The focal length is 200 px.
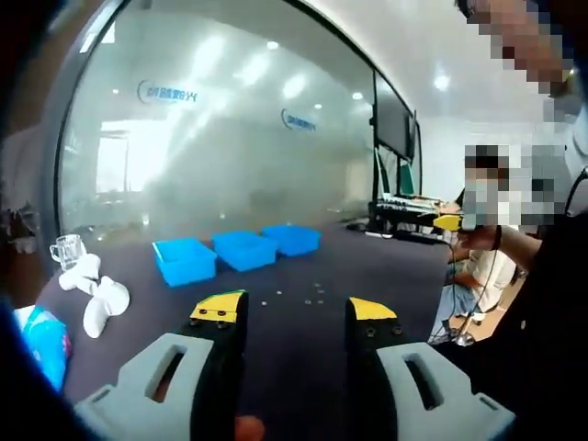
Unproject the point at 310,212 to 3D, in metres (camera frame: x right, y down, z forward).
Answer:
(0.056, 0.000, 1.054)

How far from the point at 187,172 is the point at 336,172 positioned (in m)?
0.868

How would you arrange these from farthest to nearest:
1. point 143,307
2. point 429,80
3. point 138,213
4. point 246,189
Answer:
point 429,80 > point 246,189 > point 138,213 > point 143,307

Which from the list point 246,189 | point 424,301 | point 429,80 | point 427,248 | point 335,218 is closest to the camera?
point 424,301

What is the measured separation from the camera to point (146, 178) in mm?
481

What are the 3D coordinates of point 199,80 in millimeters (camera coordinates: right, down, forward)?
(-371, -491, 533)

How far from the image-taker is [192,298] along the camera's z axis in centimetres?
28.4

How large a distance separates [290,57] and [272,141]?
1.723 feet

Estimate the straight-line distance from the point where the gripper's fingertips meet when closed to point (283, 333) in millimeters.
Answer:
154

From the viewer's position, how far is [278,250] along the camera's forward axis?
1.815 feet

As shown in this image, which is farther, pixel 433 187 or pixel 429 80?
pixel 433 187

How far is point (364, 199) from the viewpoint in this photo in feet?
4.911

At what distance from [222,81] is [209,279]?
70.6cm

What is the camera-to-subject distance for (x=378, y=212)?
0.846 m

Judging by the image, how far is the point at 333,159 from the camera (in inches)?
45.15

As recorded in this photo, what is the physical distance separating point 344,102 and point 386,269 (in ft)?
3.892

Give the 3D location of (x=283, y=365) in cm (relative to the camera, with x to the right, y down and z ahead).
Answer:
(-1.8, 17.0, 16.9)

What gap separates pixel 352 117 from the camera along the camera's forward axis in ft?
4.164

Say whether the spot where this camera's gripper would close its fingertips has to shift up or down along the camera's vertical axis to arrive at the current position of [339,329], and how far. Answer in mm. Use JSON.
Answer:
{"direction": "down", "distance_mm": 113}

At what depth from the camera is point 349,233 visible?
2.674 ft

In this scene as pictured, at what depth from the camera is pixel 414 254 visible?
1.766ft

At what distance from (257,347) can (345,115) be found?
137.1 centimetres

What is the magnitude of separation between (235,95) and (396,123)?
32.93 inches

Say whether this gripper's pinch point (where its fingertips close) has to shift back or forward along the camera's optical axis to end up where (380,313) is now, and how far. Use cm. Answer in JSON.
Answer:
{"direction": "back", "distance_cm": 4.1}

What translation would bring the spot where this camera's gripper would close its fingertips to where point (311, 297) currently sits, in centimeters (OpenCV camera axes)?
(2.4, 10.0, 20.2)

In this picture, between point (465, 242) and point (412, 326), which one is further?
point (465, 242)
